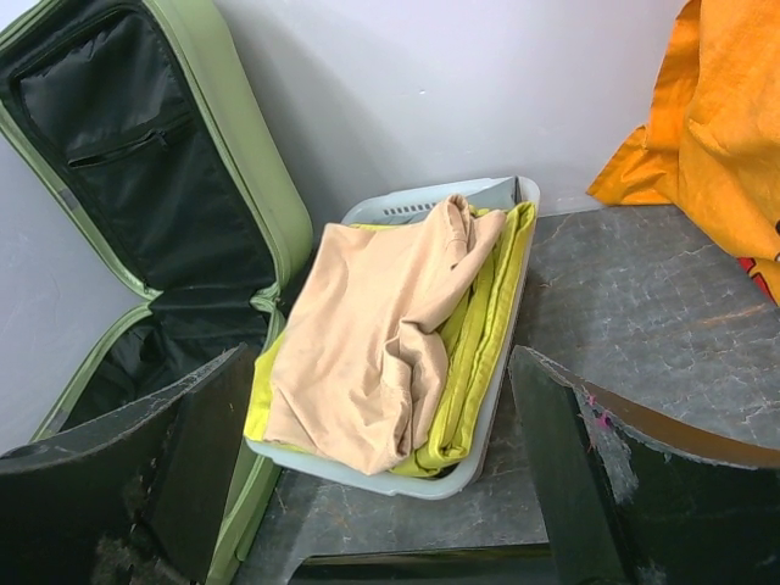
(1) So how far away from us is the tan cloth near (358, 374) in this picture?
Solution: 42.4 cm
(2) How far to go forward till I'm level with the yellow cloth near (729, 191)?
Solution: 24.1 cm
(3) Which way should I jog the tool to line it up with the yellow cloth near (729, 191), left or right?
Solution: right
